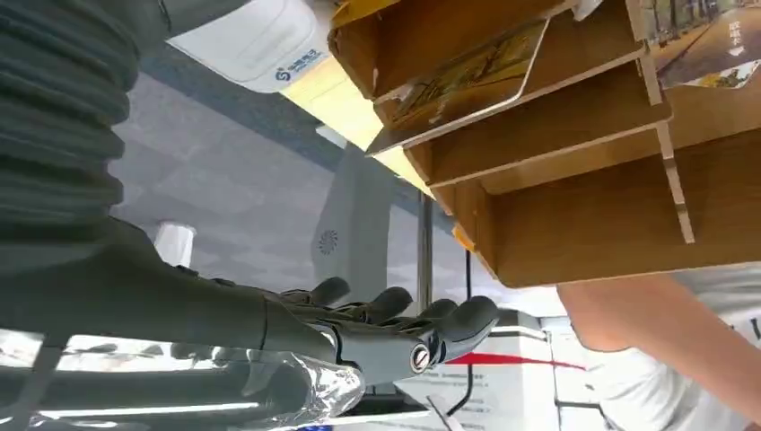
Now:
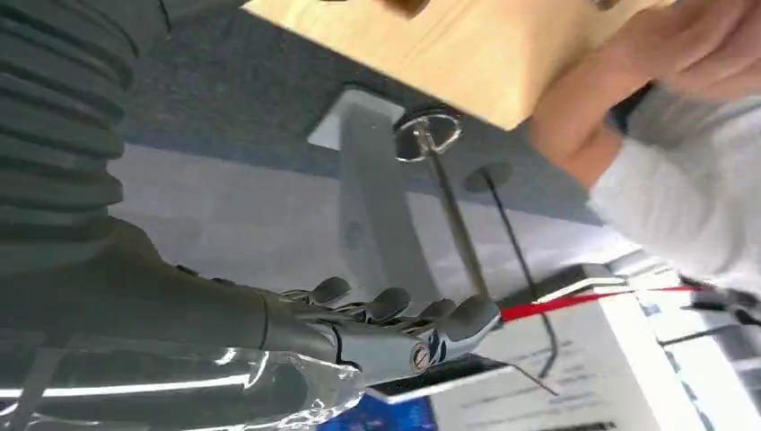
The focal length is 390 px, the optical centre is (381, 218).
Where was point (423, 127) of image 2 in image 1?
hidden
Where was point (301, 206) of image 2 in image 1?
[284, 181]
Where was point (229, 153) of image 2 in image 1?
[233, 112]
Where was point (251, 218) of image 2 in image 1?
[231, 176]
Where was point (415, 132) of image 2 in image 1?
hidden
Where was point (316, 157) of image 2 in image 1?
[317, 144]
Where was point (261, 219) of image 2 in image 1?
[241, 180]
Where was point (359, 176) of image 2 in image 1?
[353, 189]
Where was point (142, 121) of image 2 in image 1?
[157, 55]
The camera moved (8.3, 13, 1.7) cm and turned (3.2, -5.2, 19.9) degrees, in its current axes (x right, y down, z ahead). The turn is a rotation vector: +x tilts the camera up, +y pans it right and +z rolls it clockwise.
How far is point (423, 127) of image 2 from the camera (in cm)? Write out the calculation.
In image 1: hidden, so can't triangulate
Depth by eye: about 166.5 cm
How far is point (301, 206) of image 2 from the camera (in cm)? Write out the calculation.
In image 1: (284, 181)
Lens distortion: small
Without the rotation = (284, 181) rotated by (-3.2, 5.2, -19.9) degrees = (317, 231)
Disparity in y = 231 - 206 = 25 px
Pixels from centre = 231 - 218 = 13 px
Depth = (focal length * move down - pixels from centre * move ahead) / disparity = (390 * 13 - 13 * 1.7) / 25 = (5070 - 22.1) / 25 = 5047.9 / 25 = 201.9 cm
